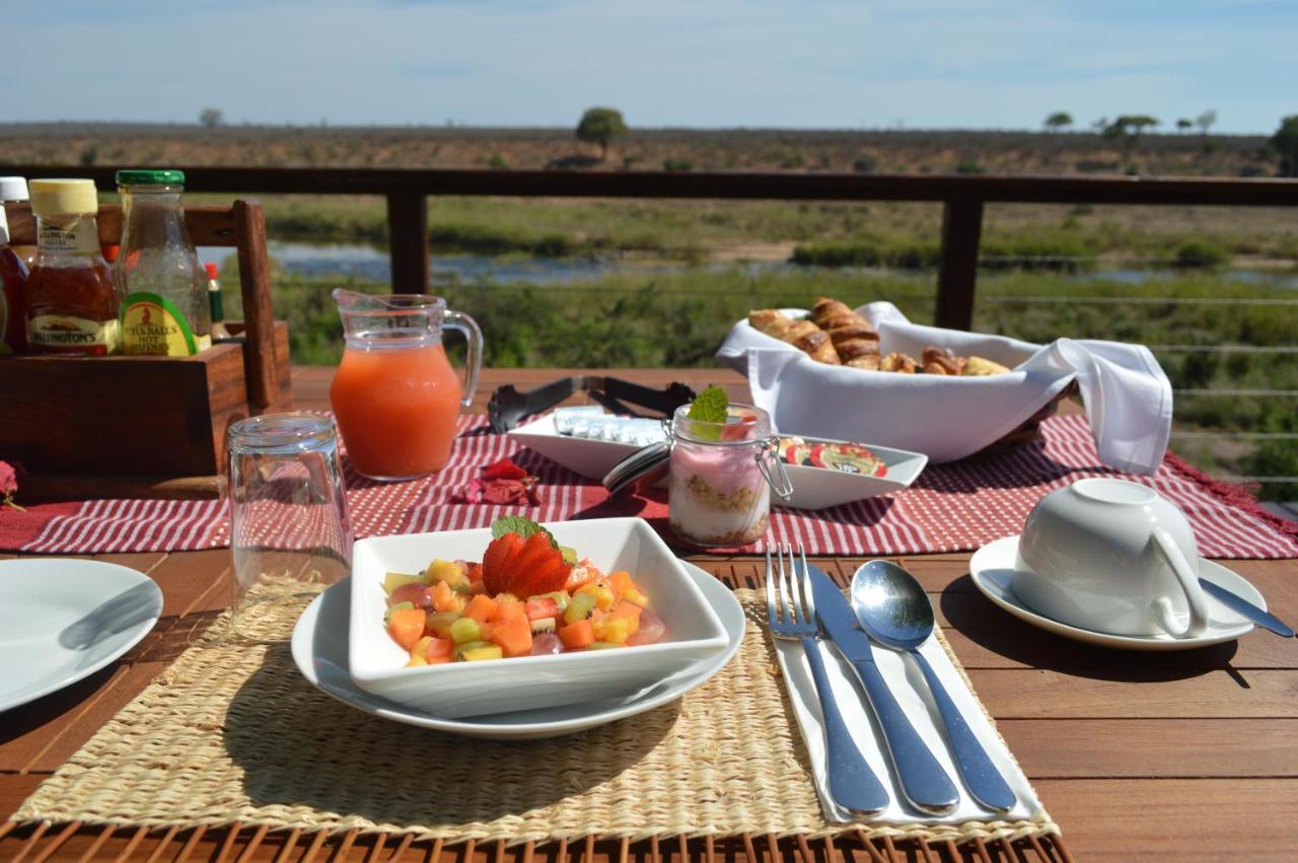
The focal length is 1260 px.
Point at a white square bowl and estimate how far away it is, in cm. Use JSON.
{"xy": [529, 671], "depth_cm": 51.7}
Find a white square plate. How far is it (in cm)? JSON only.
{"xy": [801, 477], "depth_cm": 89.4}
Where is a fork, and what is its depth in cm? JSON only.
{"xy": [836, 733], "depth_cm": 55.0}
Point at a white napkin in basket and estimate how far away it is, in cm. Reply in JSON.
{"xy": [958, 400], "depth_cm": 100.9}
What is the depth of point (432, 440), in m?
0.985
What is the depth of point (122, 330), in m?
0.913
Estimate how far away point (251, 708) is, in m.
0.585
